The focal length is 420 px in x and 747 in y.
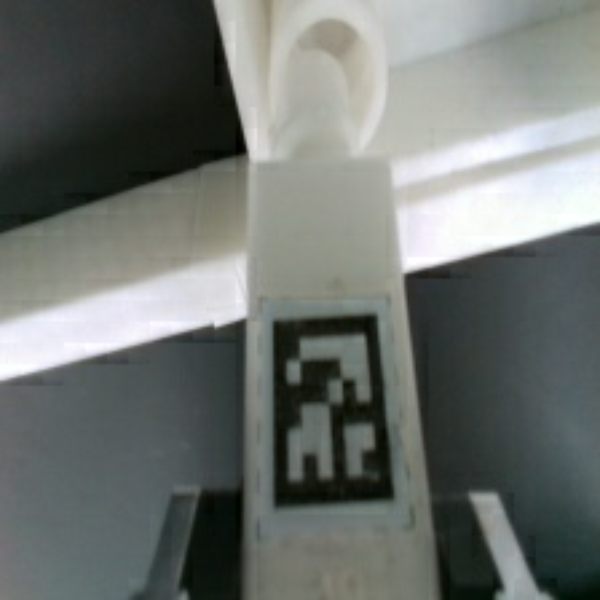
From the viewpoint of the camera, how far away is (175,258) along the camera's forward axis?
0.159 metres

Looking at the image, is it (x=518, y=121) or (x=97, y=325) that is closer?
(x=518, y=121)

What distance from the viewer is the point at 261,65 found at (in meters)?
0.123

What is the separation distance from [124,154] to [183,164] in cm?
2.3

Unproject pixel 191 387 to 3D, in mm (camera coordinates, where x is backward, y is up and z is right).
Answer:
(-247, -30, -66)

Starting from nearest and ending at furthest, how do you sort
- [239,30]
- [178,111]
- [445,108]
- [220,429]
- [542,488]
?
1. [239,30]
2. [445,108]
3. [178,111]
4. [220,429]
5. [542,488]

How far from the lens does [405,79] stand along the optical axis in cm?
14.7

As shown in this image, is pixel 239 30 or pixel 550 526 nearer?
pixel 239 30

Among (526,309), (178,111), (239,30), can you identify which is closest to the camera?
(239,30)

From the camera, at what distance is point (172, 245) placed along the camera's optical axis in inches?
6.37

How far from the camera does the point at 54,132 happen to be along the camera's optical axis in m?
0.162

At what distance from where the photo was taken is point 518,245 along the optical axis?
0.196 meters

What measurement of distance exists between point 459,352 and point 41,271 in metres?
0.204

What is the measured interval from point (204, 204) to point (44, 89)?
0.199 feet

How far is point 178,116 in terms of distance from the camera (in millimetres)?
160

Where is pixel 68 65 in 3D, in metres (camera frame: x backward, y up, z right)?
(-0.149, 0.045, -0.083)

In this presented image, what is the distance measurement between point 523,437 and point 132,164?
25.6 cm

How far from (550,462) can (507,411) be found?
62 millimetres

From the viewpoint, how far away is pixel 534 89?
0.435ft

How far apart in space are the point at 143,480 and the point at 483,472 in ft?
0.801

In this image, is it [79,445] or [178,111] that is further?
[79,445]

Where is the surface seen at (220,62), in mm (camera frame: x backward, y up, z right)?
(-150, 46, -29)

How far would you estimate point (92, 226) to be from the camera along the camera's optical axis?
17.5 cm
